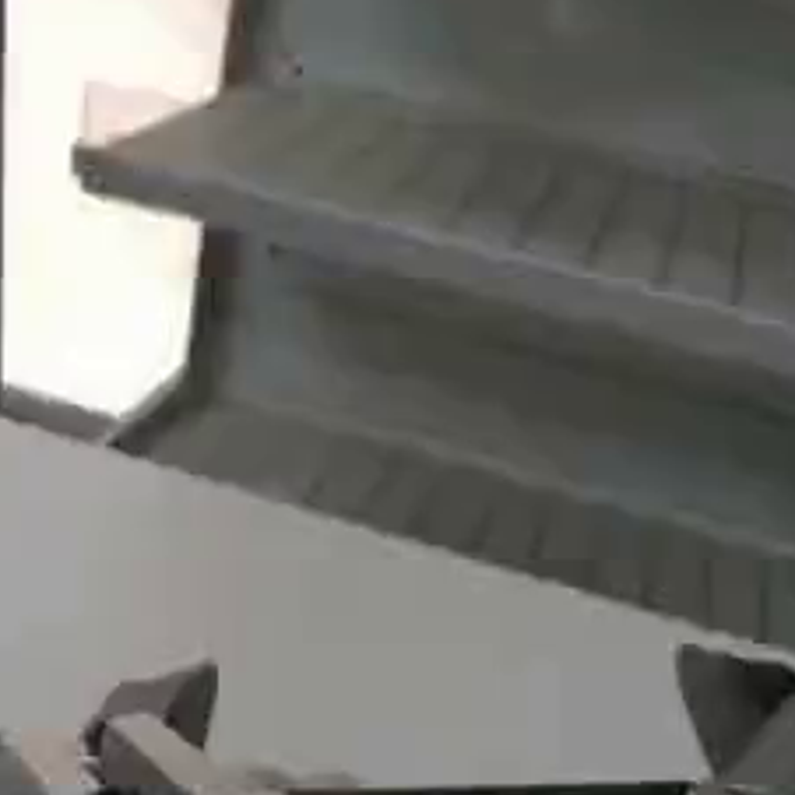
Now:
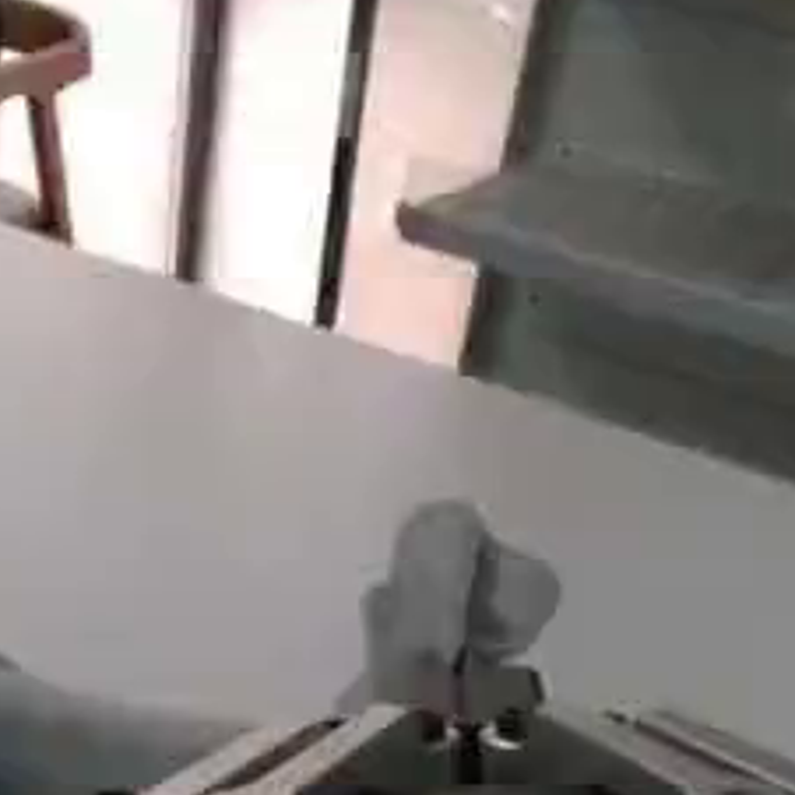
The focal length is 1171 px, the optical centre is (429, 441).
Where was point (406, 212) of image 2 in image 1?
[87, 157]
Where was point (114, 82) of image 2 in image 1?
out of view
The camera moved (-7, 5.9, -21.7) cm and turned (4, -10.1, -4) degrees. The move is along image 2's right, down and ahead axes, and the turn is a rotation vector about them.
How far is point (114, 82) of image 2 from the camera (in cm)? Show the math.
Same point in image 1: out of view, so can't triangulate
Estimated depth: about 210.0 cm
